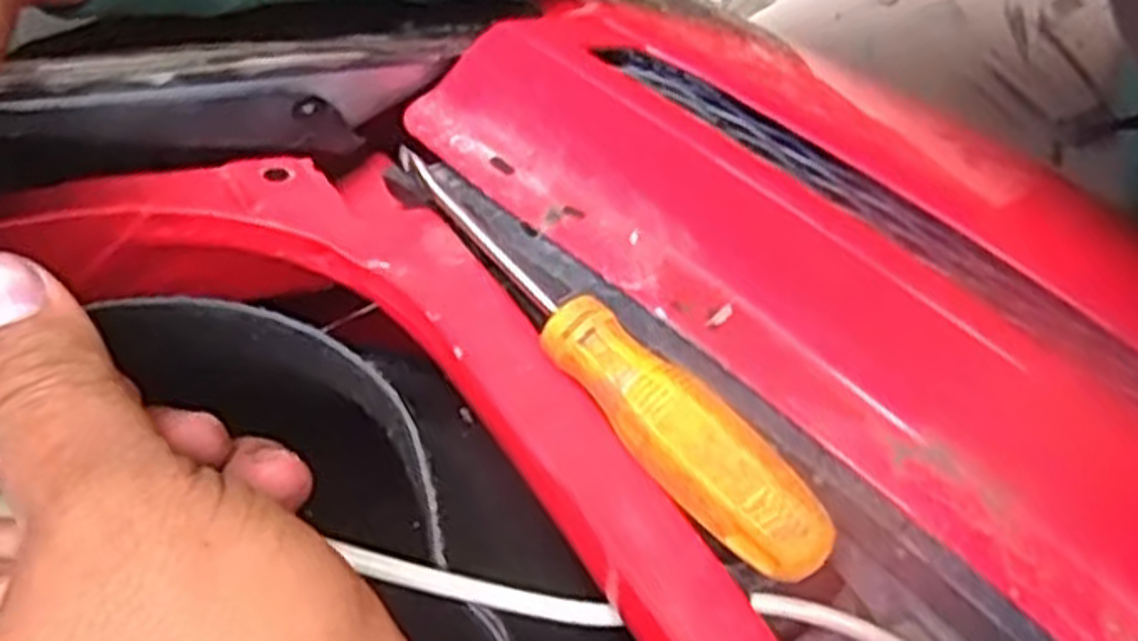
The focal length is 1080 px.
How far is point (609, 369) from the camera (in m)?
0.277
